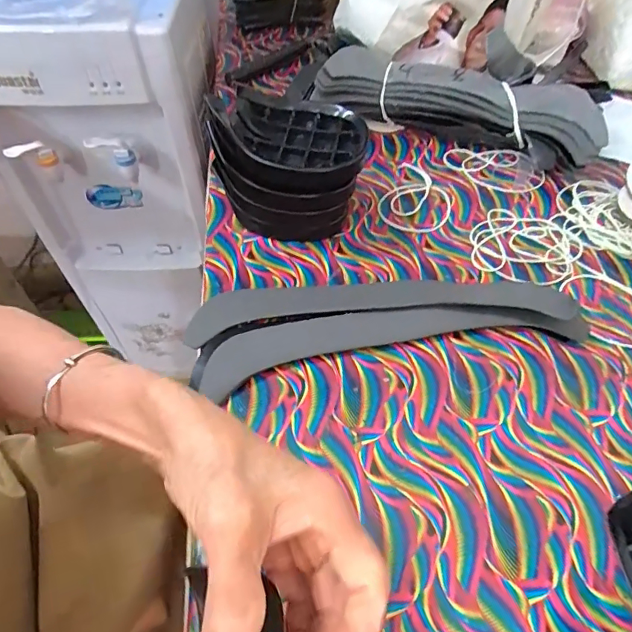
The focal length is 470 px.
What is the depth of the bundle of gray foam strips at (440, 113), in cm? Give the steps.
Endpoints: (313, 82), (607, 135)
Physical size ≈ 32.1 cm
Apparent size = sqrt((607 - 313)^2 + (135 - 82)^2) = 299 px
Distance from the camera = focal length * physical size / apparent size = 470 * 32.1 / 299 = 50.5 cm
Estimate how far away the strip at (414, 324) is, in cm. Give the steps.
Endpoints: (191, 382), (581, 316)
Physical size ≈ 30.9 cm
Apparent size = sqrt((581 - 191)^2 + (382 - 316)^2) = 396 px
Distance from the camera = focal length * physical size / apparent size = 470 * 30.9 / 396 = 36.7 cm
